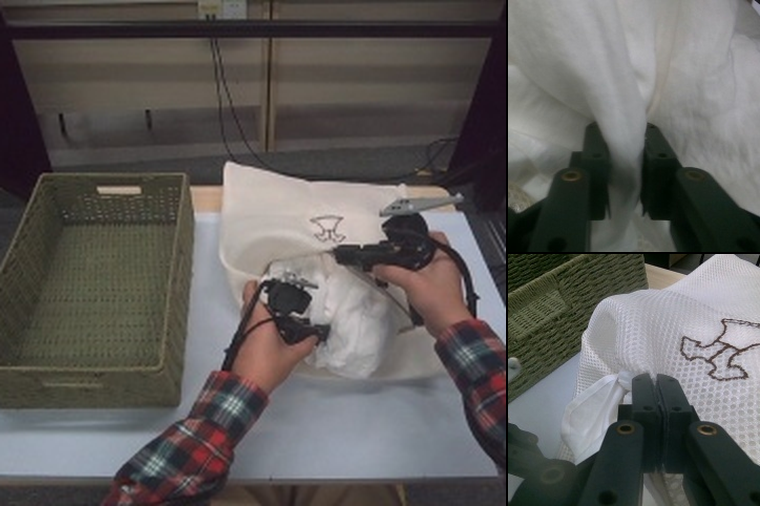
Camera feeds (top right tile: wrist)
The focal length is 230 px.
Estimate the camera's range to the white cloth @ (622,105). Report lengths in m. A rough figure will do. About 0.09m.
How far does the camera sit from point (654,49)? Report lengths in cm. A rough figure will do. About 11cm.
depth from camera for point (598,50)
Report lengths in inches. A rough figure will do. About 4in.
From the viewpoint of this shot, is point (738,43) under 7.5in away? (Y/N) Y.
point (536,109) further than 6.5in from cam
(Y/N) N.
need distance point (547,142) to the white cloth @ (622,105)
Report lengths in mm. About 42mm.
